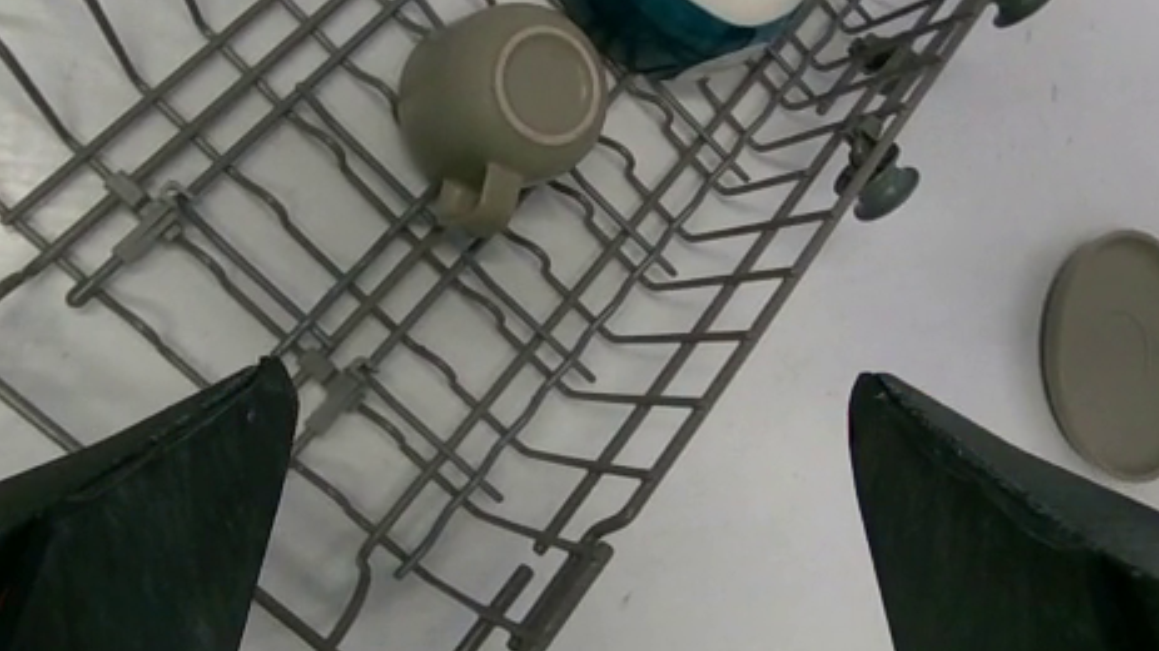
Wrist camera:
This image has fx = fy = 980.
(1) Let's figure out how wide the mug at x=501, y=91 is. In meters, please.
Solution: Looks like 0.074 m.
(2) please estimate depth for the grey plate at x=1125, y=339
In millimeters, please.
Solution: Depth: 563 mm.
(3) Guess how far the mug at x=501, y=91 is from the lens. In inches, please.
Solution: I'd estimate 12.5 in.
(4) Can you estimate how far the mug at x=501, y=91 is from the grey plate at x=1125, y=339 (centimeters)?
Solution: Straight line: 42.5 cm.
